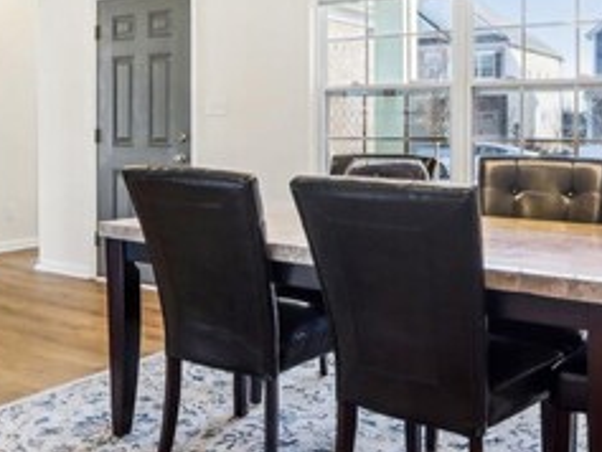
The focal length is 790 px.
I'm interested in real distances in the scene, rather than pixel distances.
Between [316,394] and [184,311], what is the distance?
3.25 feet

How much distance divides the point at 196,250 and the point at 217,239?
4.0 inches

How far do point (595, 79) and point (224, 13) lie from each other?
211 cm

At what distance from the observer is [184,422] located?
114 inches

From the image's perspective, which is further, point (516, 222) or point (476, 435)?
point (516, 222)

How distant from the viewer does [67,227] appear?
5564 mm

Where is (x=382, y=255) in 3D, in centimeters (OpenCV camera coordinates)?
(18, 6, 186)

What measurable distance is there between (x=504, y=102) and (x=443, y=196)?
91.0 inches

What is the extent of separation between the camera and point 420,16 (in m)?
4.05

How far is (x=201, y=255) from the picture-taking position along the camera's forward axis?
2296mm

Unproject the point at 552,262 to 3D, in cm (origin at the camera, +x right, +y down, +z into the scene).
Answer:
(60, 8, 198)

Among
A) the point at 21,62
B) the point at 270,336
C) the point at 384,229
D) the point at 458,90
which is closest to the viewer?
the point at 384,229

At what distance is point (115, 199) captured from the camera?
17.3 feet

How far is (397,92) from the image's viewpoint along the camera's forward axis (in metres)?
4.15

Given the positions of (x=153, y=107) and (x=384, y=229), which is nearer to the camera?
(x=384, y=229)

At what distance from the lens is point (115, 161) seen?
5258mm

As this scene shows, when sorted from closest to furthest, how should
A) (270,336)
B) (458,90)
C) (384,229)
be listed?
(384,229), (270,336), (458,90)

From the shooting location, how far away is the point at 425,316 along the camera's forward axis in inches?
73.9

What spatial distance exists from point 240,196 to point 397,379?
616 mm

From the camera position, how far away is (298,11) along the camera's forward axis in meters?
4.31

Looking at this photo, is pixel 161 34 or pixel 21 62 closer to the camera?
pixel 161 34

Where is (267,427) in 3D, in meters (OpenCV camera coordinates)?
(-0.10, 0.57, 2.34)

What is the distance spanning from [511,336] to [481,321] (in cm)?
61
